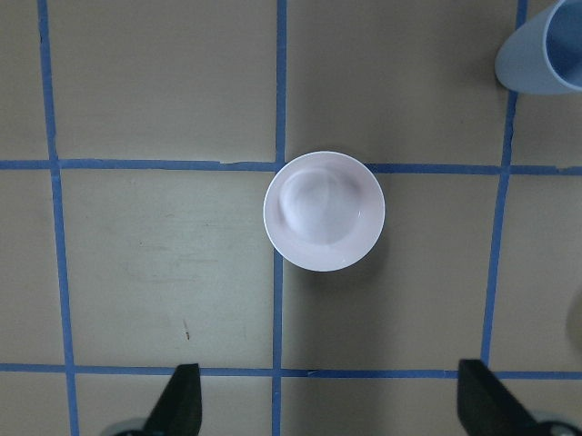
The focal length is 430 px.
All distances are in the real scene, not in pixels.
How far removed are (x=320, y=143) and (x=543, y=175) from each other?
238 mm

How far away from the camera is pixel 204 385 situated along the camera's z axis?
1.620 feet

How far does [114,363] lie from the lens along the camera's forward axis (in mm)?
490

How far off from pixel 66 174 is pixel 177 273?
0.510 ft

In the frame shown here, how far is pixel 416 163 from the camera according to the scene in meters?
0.45

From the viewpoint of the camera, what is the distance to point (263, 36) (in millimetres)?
418

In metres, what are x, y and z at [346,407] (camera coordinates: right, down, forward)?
(0.056, 0.225, 0.502)

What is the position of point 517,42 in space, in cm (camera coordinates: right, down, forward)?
(19.3, -15.4, 37.3)

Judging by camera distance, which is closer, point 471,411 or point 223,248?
point 471,411

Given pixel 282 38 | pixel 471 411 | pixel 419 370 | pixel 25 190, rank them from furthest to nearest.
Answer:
pixel 419 370
pixel 25 190
pixel 282 38
pixel 471 411

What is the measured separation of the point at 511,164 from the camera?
17.52 inches

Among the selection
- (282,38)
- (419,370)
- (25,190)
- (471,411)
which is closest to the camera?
(471,411)

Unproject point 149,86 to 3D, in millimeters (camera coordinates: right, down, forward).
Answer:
(-150, -131, 428)

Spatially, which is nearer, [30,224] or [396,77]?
[396,77]

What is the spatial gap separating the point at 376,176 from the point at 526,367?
288mm

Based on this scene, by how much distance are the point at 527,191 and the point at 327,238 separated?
218mm

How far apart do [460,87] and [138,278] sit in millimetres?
396

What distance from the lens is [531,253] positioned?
465 millimetres

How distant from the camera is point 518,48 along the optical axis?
0.37 meters

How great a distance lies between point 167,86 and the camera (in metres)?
0.43

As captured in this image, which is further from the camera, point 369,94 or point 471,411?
point 369,94

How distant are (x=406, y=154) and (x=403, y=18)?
0.435 ft

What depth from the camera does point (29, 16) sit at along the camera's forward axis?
0.41 m
